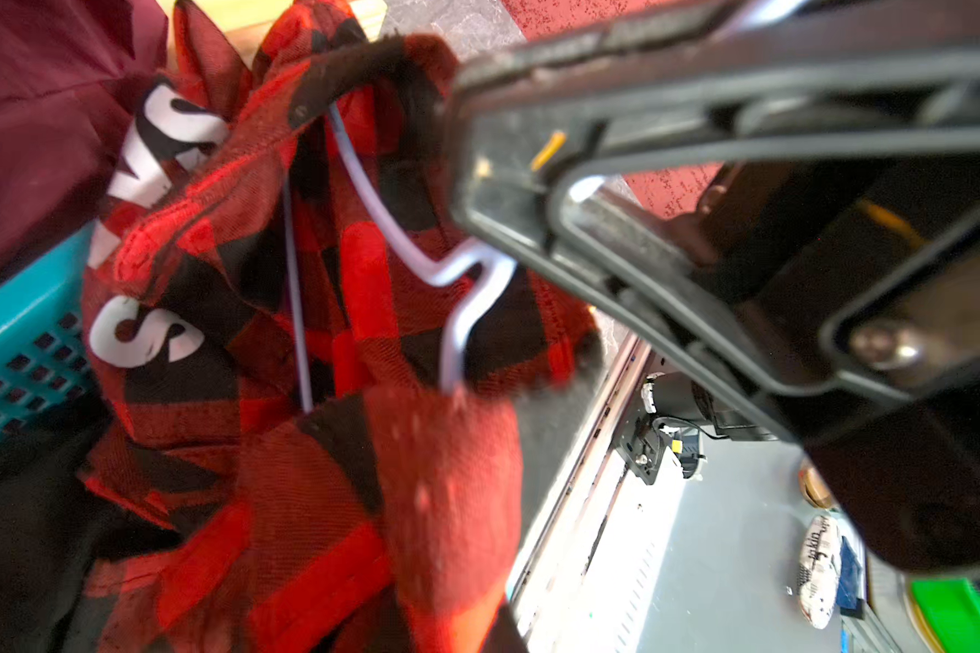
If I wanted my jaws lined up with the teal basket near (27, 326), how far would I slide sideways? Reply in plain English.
Probably 0.164 meters to the left.

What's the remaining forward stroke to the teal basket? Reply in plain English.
Something like 0.066 meters.

